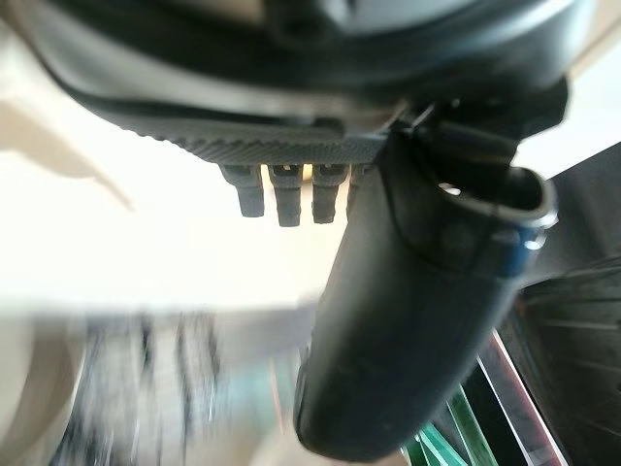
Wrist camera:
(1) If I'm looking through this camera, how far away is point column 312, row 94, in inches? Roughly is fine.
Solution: That's 2 in.
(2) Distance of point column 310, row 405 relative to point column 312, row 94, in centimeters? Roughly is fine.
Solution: Estimated: 8 cm.
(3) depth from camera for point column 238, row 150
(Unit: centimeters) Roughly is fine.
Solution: It's 7 cm away.
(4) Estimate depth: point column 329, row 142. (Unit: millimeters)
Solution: Somewhere near 67 mm.
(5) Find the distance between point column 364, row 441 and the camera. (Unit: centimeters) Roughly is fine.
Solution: It's 8 cm away.
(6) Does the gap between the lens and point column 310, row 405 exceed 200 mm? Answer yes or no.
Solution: No.
